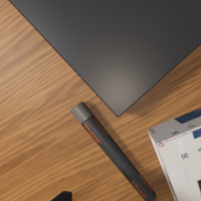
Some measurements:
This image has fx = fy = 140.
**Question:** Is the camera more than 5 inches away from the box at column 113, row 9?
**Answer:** nope

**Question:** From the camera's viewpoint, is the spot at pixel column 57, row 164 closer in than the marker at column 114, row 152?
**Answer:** nope

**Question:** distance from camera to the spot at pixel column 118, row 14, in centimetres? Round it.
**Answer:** 9 centimetres

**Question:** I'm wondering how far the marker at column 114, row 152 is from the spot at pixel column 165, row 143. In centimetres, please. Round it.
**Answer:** 4 centimetres

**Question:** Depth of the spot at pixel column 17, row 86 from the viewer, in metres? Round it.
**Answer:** 0.13 metres

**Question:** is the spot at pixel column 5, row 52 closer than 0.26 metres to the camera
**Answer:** yep

